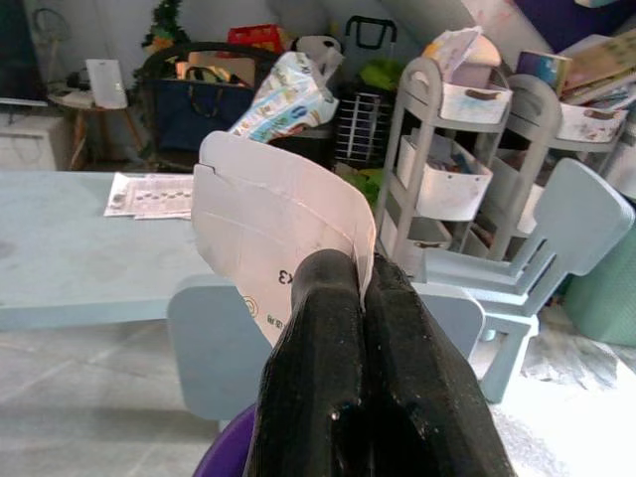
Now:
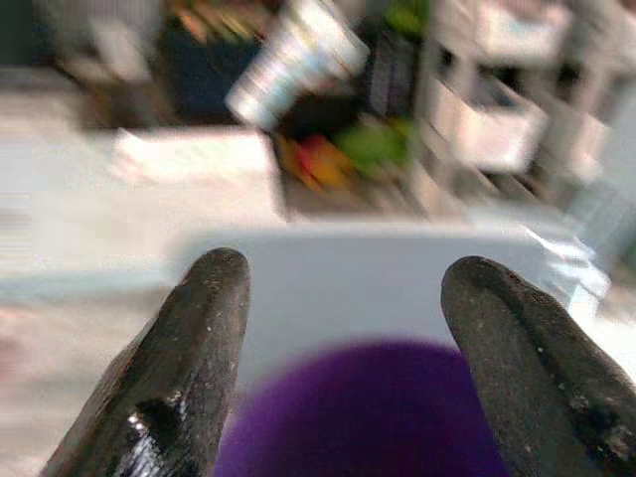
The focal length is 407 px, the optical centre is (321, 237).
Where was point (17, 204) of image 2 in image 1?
[3, 233]
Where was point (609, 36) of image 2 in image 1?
[545, 115]
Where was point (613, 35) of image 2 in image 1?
[548, 115]
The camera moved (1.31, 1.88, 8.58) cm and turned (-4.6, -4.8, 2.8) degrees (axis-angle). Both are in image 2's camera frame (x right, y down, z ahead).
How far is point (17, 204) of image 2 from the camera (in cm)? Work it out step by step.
Match in image 1: (3, 233)
Lens distortion: small
Without the rotation = (3, 233) rotated by (4.6, 4.8, -2.8) degrees = (53, 215)
Shift in x = 53 - 17 = 36 px
Pixels from centre = 53 - 321 = -268 px
Depth = (focal length × move right - pixels from centre × move ahead) / shift = (407 × 1.31 - (-268) × 8.58) / 36 = (533.17 - (-2299.44)) / 36 = 2832.61 / 36 = 78.7 cm
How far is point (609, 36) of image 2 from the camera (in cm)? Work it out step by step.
Match in image 1: (545, 115)
Lens distortion: small
Without the rotation = (545, 115) rotated by (4.6, 4.8, -2.8) degrees = (592, 58)
Shift in y = 58 - 36 = 22 px
Pixels from centre = 58 - 237 = -179 px
Depth = (focal length × move down - pixels from centre × move ahead) / shift = (407 × 1.88 - (-179) × 8.58) / 22 = (765.16 - (-1535.82)) / 22 = 2300.98 / 22 = 104.6 cm
